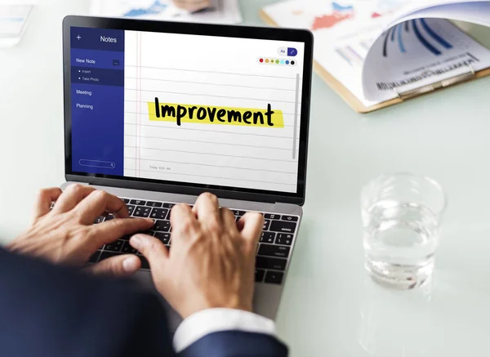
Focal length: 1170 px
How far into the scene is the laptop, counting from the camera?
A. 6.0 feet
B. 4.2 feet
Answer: B
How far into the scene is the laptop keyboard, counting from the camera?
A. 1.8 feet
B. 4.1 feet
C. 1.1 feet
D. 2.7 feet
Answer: B
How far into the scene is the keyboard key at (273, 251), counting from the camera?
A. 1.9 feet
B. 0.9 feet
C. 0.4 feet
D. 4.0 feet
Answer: D
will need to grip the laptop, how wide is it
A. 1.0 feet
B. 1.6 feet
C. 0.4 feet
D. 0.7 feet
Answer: A
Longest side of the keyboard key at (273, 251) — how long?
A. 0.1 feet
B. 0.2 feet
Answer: A
